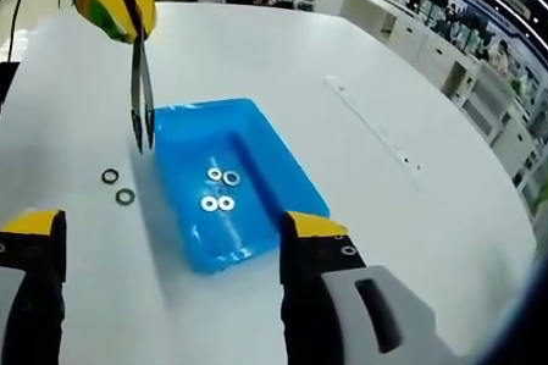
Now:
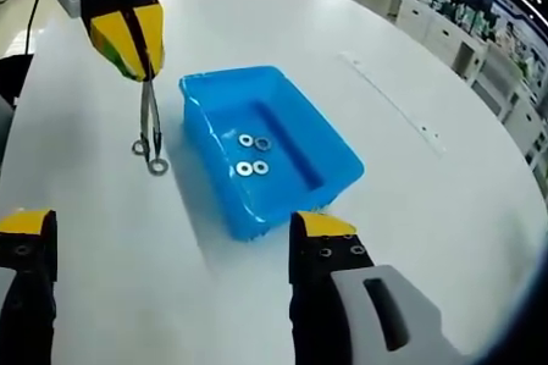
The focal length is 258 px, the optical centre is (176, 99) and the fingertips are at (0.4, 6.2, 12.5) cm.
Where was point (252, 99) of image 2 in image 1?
[224, 131]
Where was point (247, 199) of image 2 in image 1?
[208, 236]
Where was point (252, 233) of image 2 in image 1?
[210, 270]
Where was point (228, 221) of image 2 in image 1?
[189, 257]
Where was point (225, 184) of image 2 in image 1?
[187, 220]
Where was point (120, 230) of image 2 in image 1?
[85, 258]
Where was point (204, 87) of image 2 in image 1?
[175, 119]
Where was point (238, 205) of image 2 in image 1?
[199, 242]
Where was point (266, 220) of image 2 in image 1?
[226, 258]
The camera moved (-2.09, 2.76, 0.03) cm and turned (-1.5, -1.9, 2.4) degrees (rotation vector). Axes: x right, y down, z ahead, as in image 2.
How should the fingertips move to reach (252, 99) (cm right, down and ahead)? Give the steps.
In image 1: (224, 131)
Lens distortion: small
Without the rotation = (224, 131) rotated by (1.5, 1.9, -2.4) degrees = (234, 122)
Parallax in y = 122 − 99 = 23 px
Pixels from centre = 122 − 99 = 23 px
Depth = (focal length × move down − pixels from centre × move ahead) / parallax = (258 × 2.76 − 23 × 0.03) / 23 = (712.08 − 0.69) / 23 = 711.39 / 23 = 30.9 cm
Right of the camera ≈ 9.3 cm
Down from the camera ≈ 0.0 cm
From the fingertips = (right, down, depth) − fingertips = (9.3, 0.0, 30.9) − (0.4, 6.2, 12.5) = (8.9, -6.2, 18.4) cm
Is that point where the fingertips would close? no
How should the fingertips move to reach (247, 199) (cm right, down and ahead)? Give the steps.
In image 1: (208, 236)
Lens distortion: too large to triangulate
Depth ≈ 15.8 cm
Right of the camera ≈ 4.7 cm
Down from the camera ≈ 6.7 cm
From the fingertips = (right, down, depth) − fingertips = (4.7, 6.7, 15.8) − (0.4, 6.2, 12.5) = (4.3, 0.5, 3.3) cm
Is that point where the fingertips would close? no
